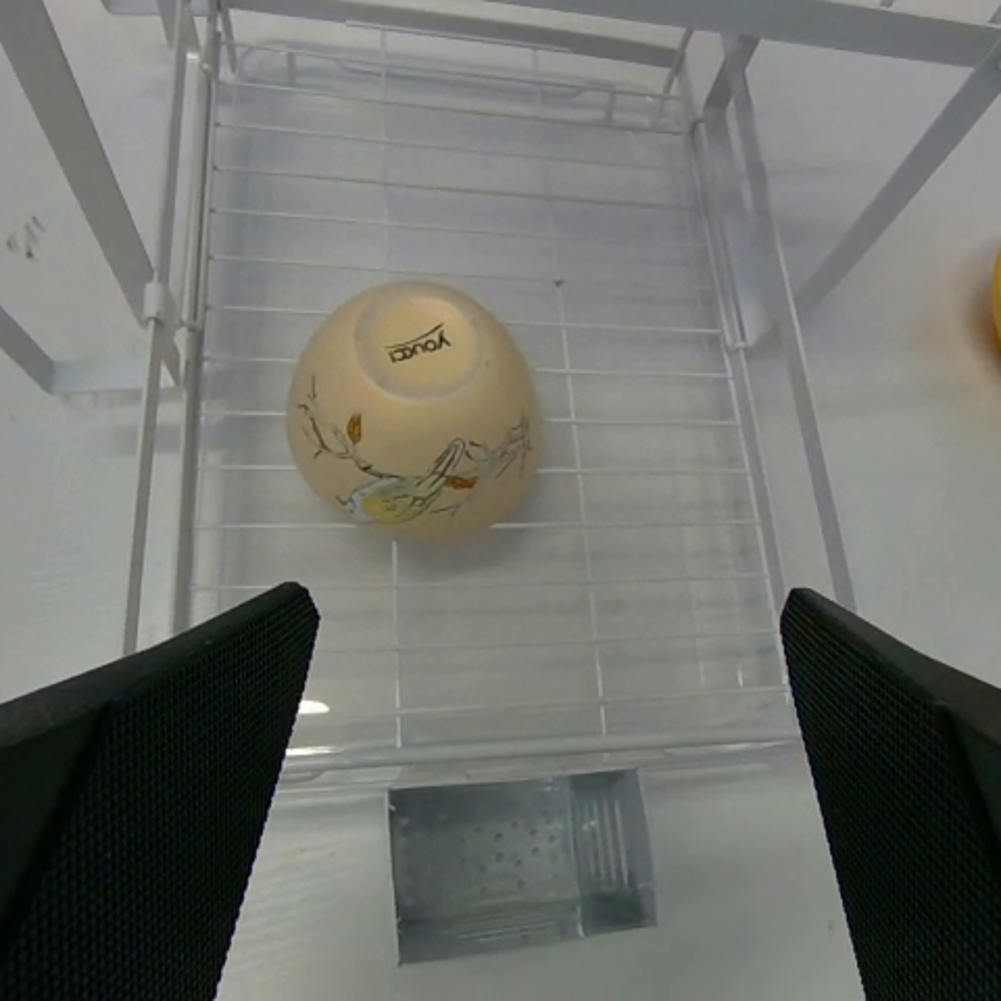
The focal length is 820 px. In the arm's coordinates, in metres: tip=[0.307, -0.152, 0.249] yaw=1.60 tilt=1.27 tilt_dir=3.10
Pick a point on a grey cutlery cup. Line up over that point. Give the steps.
Grey cutlery cup: pixel (522, 862)
Where the gripper would land: (443, 738)
Error right in the image ≈ 0.038 m
Error up in the image ≈ -0.052 m
Image right, in the arm's axes = (cos(yaw), sin(yaw)) = (cos(1.60), sin(1.60)) = (-0.029, 1.000)
Image up, in the arm's axes = (-sin(yaw), cos(yaw)) = (-1.000, -0.029)
Move = error right × image right + error up × image up = 0.038 × (-0.029, 1.000) + (-0.052) × (-1.000, -0.029) = (0.051, 0.040) m
Target = tip + move = (0.307, -0.152) + (0.051, 0.040) = (0.358, -0.112) m
Length of the move = √(0.051² + 0.040²) = 0.065 m
Lined up before the move (within 0.02 m)? 0.065 ≥ 0.02, so no
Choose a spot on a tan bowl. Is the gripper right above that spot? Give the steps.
Tan bowl: pixel (413, 407)
Where the gripper would land: (443, 738)
Error right in the image ≈ -0.027 m
Error up in the image ≈ 0.109 m
Image right, in the arm's axes = (cos(yaw), sin(yaw)) = (cos(1.60), sin(1.60)) = (-0.029, 1.000)
Image up, in the arm's axes = (-sin(yaw), cos(yaw)) = (-1.000, -0.029)
Move = error right × image right + error up × image up = -0.027 × (-0.029, 1.000) + 0.109 × (-1.000, -0.029) = (-0.108, -0.030) m
Target = tip + move = (0.307, -0.152) + (-0.108, -0.030) = (0.199, -0.182) m
Length of the move = √((-0.108)² + (-0.030)²) = 0.112 m
Lined up (within 0.02 m)? 0.112 ≥ 0.02, so no
